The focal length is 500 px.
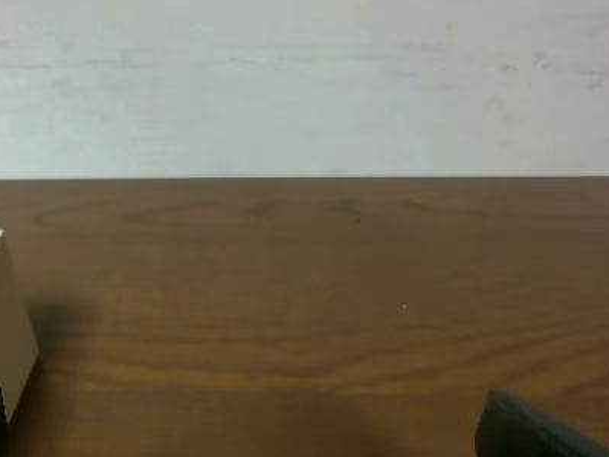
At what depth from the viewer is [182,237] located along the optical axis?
0.48 meters

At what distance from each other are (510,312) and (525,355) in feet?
0.16

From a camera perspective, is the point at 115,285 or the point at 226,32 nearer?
the point at 115,285

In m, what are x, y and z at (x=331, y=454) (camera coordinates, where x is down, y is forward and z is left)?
(0.127, 0.279, -0.015)

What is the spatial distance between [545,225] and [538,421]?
500 millimetres

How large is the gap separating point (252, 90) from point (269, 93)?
0.02m

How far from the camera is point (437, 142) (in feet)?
2.01

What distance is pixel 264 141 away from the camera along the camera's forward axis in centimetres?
58.9

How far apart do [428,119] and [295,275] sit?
0.904ft

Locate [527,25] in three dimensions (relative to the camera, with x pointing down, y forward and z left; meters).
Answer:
(-0.211, 0.558, -0.228)

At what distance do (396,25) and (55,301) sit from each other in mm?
434

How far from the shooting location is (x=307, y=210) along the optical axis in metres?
0.54

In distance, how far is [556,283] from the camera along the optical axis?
1.465 feet

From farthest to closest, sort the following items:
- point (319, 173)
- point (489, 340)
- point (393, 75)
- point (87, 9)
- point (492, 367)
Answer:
point (319, 173) → point (393, 75) → point (87, 9) → point (489, 340) → point (492, 367)

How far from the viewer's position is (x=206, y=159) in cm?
59.2

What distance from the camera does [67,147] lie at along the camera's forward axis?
0.57 meters

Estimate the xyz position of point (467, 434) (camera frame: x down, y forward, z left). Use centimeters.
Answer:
(12.0, 30.0, -9.4)

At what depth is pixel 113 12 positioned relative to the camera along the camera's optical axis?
503mm

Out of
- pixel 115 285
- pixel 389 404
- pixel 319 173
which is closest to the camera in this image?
pixel 389 404

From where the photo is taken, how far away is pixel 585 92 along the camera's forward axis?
23.63 inches

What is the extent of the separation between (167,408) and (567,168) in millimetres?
560

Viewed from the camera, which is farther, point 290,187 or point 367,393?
point 290,187

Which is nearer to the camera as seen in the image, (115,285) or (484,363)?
(484,363)
